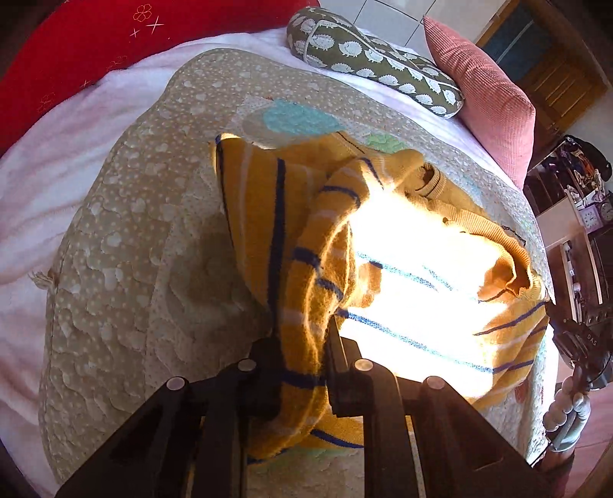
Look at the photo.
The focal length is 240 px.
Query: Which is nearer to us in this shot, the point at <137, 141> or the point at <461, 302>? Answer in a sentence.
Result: The point at <137, 141> is in front.
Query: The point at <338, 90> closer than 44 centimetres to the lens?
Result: Yes
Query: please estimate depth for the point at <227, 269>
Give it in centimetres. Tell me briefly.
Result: Estimated at 15.7 centimetres.
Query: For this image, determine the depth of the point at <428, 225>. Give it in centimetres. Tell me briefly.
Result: Approximately 20.5 centimetres.
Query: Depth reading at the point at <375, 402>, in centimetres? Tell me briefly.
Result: 5.8 centimetres, roughly.
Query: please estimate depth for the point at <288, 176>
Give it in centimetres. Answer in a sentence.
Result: I'd estimate 12.7 centimetres.
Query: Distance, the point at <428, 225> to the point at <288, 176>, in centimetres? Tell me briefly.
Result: Just about 15.1 centimetres.
